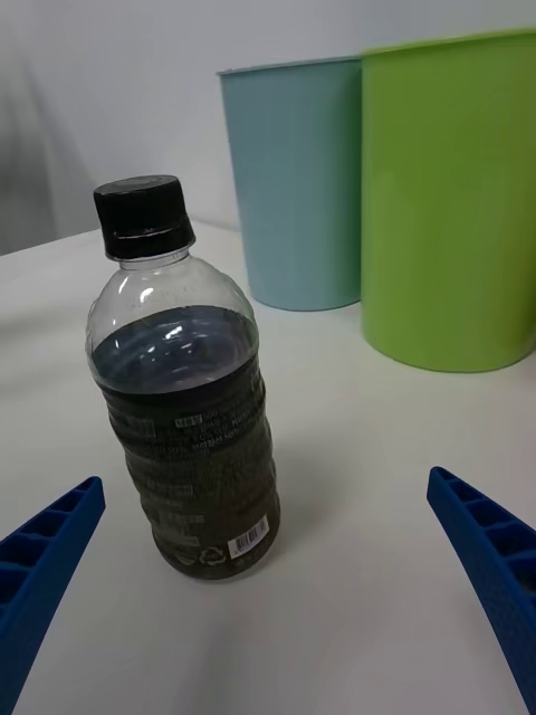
Taking depth into account, what's the distance between the bottle at x=183, y=425 and the spot at x=61, y=609 (inches)? Answer in a sentence.
The Euclidean distance from the bottle at x=183, y=425 to the spot at x=61, y=609 measures 5.2 inches.
How far off is the bottle at x=183, y=425 from whoever took this picture (inches)? Answer in a sentence.
From the look of it, the bottle at x=183, y=425 is 6.4 inches from the camera.
Need the closer of the spot at x=429, y=651 and the spot at x=61, y=609 to the camera. Answer in a sentence.
Looking at the spot at x=429, y=651 and the spot at x=61, y=609, the camera sits closer to the spot at x=429, y=651.
The spot at x=479, y=193 or the spot at x=46, y=231, farther from camera? Answer in a sentence.
Depth comparison of the spot at x=479, y=193 and the spot at x=46, y=231: the farther is the spot at x=46, y=231.
Is the spot at x=290, y=112 further back in the scene than the spot at x=417, y=21? (yes/no)
No
Quick one: depth of the spot at x=123, y=560 (inches)? Answer in a sentence.
Along the camera's viewing axis, the spot at x=123, y=560 is 9.3 inches out.
